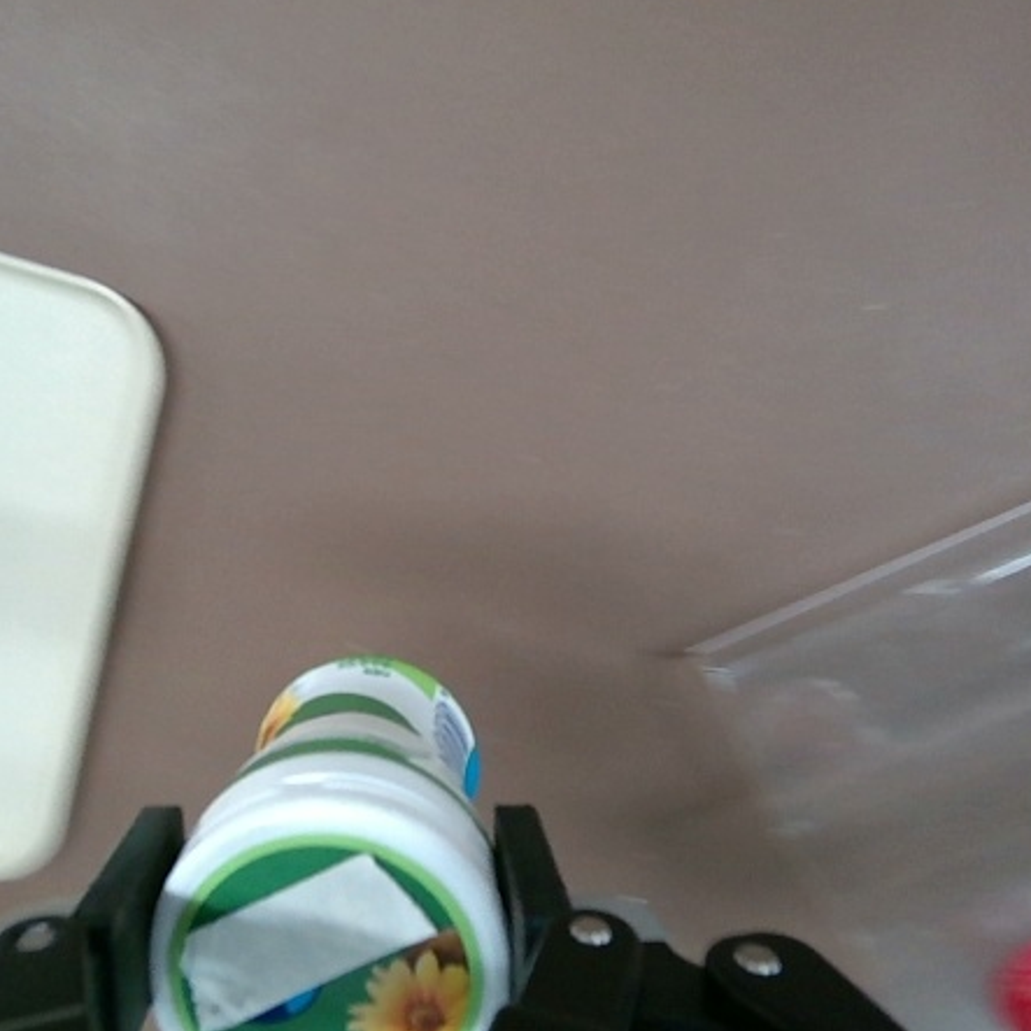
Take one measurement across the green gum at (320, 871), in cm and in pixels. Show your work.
True span: about 4.6 cm
Edge pixels: (173, 871), (494, 871)
Span in pixels = 494 - 173 = 321 px
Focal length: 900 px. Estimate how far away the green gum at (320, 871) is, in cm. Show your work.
Distance = focal length * true span / span in pixels = 900 * 4.6 / 321 = 12.9 cm
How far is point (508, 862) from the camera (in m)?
0.126
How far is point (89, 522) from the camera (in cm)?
37.8
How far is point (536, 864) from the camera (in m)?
0.125
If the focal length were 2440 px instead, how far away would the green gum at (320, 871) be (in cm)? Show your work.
Distance = focal length * true span / span in pixels = 2440 * 4.6 / 321 = 35.0 cm
